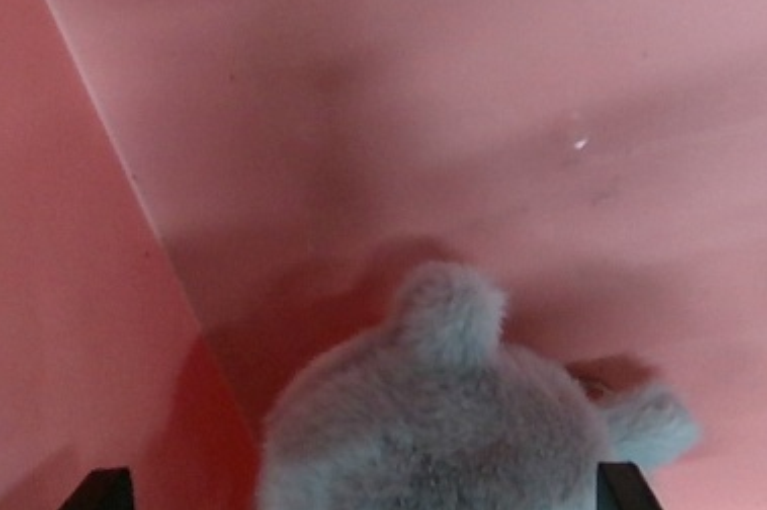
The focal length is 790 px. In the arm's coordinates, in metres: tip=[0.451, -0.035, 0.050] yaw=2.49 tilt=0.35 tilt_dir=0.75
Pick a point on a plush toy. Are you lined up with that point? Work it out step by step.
Plush toy: pixel (428, 494)
Going straight down, the gripper lands at: (366, 473)
Gap right in the picture ≈ 0.013 m
Gap up in the picture ≈ -0.005 m
Picture right, in the arm's axes = (cos(yaw), sin(yaw)) = (cos(2.49), sin(2.49)) = (-0.795, 0.606)
Picture up, in the arm's axes = (-sin(yaw), cos(yaw)) = (-0.606, -0.795)
Move = gap right × picture right + gap up × picture up = 0.013 × (-0.795, 0.606) + (-0.005) × (-0.606, -0.795) = (-0.007, 0.012) m
Goal = tip + move = (0.451, -0.035) + (-0.007, 0.012) = (0.444, -0.023) m
Distance to move = √((-0.007)² + 0.012²) = 0.014 m
Lined up (within 0.02 m)? 0.014 < 0.02, so yes
